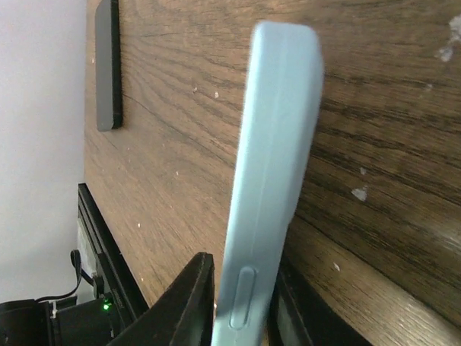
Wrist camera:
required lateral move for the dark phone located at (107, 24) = Left
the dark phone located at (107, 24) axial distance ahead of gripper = 0.276 metres
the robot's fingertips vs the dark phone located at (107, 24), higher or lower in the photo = Lower
